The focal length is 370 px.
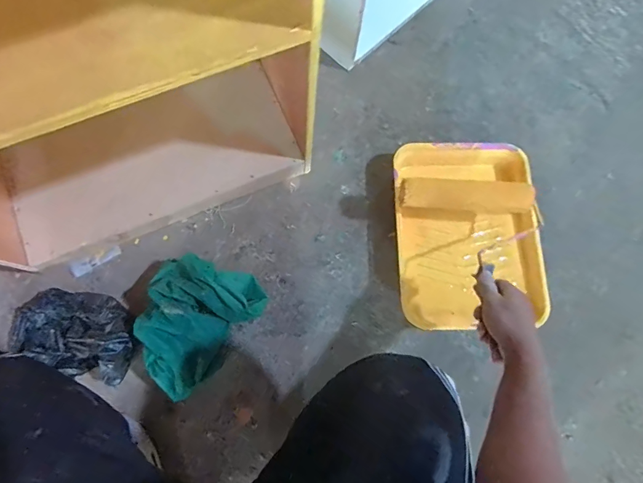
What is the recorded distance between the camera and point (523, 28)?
1016mm

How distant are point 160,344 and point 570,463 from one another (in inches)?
33.85

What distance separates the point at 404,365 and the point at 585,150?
0.846 meters

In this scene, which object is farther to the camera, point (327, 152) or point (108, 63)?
point (327, 152)

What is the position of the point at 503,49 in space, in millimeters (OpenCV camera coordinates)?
(459, -486, 985)

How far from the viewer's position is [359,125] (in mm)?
914

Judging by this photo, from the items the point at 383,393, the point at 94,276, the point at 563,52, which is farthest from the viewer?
the point at 563,52

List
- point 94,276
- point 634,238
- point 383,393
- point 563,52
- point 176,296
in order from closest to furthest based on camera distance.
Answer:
1. point 383,393
2. point 176,296
3. point 94,276
4. point 634,238
5. point 563,52

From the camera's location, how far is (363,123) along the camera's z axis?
0.917m

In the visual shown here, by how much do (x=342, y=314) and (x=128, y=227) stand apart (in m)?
0.483

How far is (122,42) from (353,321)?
0.628 m

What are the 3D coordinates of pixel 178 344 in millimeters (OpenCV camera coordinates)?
(-266, 191, 670)

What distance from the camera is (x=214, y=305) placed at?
696 mm

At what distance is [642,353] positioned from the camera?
33.18 inches

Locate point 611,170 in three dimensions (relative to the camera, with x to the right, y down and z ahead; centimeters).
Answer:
(68.8, -16.9, 94.3)

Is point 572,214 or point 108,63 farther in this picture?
point 572,214

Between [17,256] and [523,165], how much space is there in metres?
1.052

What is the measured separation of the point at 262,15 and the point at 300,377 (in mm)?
637

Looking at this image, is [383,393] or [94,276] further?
[94,276]

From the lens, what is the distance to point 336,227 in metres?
0.841

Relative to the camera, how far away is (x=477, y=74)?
95.5cm

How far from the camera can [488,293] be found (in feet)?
1.951

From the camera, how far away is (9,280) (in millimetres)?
771
